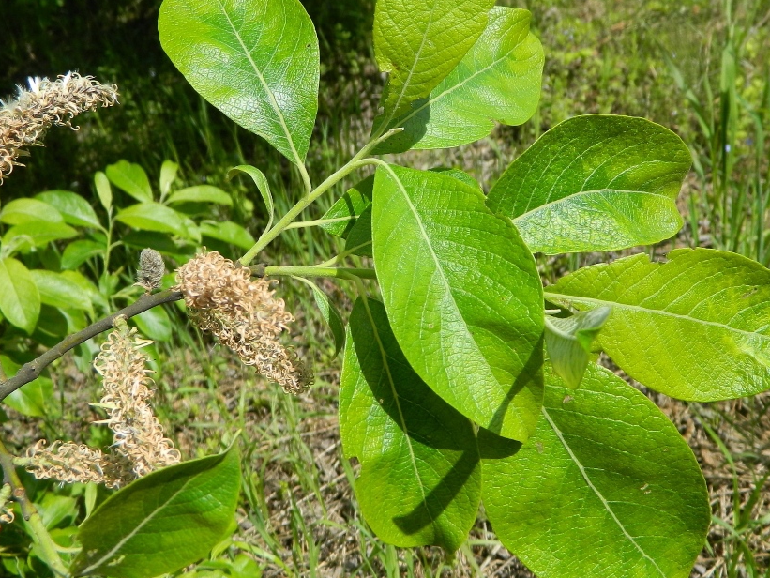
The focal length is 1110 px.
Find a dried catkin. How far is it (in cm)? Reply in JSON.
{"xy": [132, 401], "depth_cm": 27.2}
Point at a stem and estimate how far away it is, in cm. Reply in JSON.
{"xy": [315, 195], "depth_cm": 31.3}
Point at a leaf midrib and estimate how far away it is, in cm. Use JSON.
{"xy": [258, 74], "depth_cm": 33.0}
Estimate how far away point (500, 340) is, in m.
0.271
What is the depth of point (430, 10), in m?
0.301
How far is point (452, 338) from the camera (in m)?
0.274
